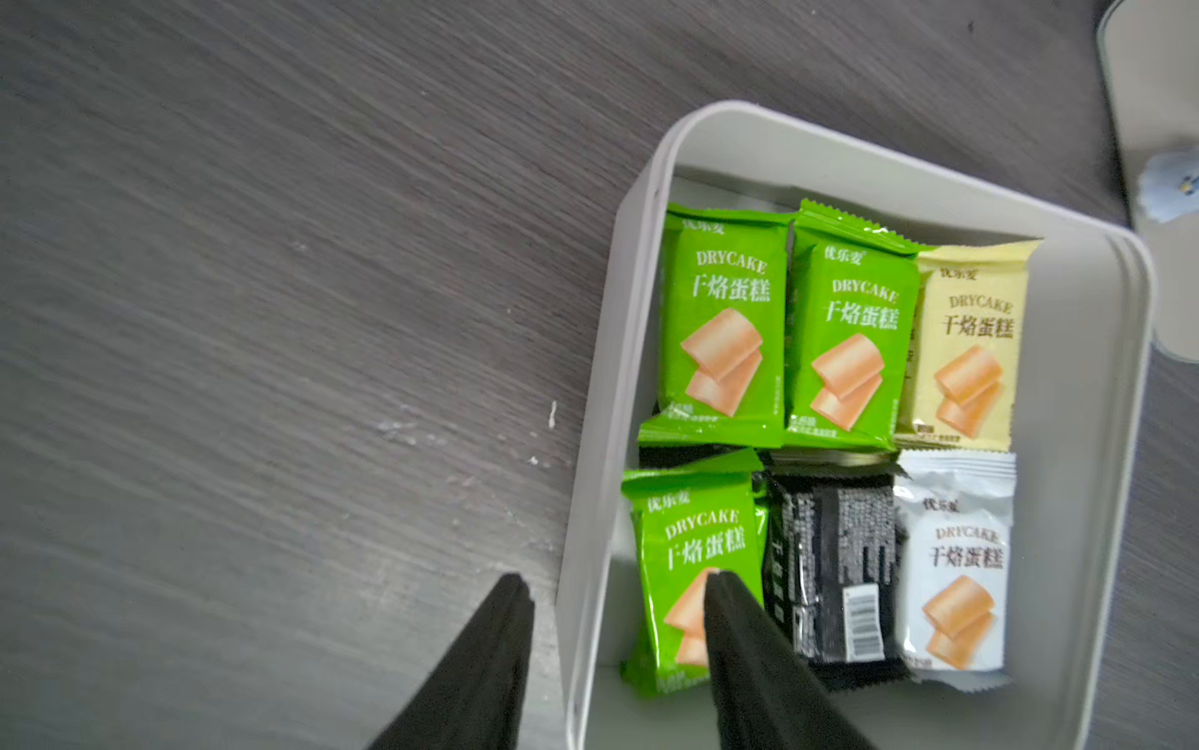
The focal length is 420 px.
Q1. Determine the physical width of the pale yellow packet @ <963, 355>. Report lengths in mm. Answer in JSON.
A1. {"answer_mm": 43}

